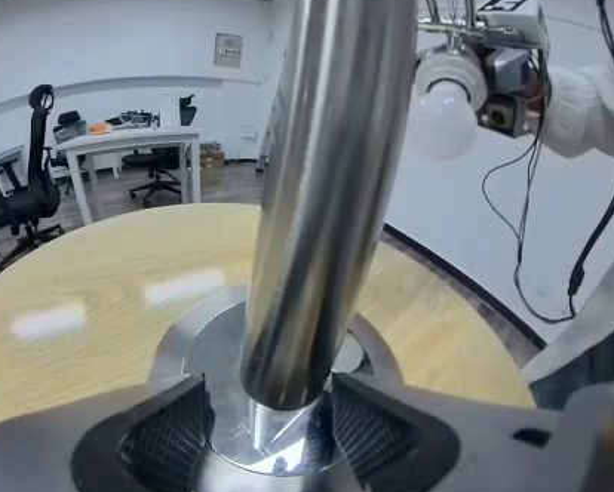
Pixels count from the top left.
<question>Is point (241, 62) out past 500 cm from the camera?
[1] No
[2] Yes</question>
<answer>[1]</answer>
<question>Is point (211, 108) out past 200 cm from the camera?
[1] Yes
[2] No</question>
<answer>[1]</answer>
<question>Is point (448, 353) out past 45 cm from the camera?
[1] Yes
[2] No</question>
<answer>[2]</answer>
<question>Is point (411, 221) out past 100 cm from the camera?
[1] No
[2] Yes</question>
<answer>[2]</answer>
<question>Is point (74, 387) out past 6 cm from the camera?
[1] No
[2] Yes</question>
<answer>[2]</answer>
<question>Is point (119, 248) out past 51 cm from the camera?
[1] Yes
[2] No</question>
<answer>[2]</answer>
